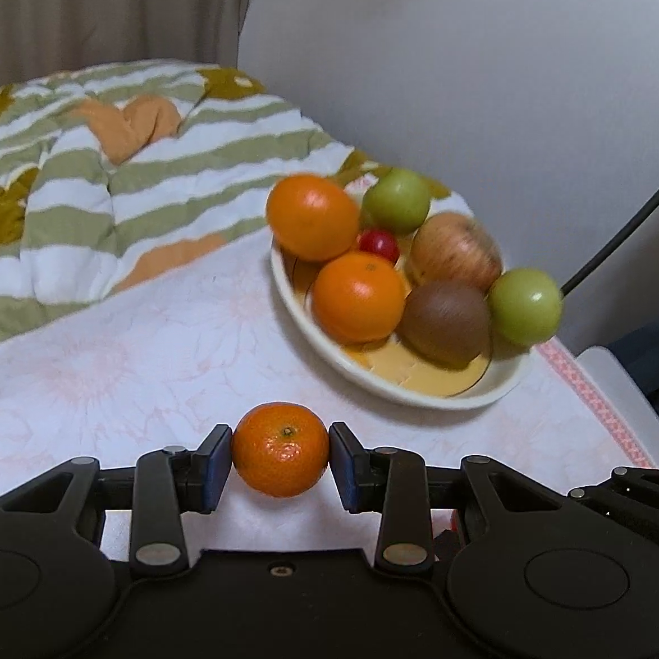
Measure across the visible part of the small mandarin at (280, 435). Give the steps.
True span ≈ 3.5 cm
Edges: (279, 402), (283, 497)
Apparent span = √((283 - 279)² + (497 - 402)²) = 95 px
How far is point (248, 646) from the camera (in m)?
0.04
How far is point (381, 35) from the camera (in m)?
0.75
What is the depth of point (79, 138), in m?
0.57
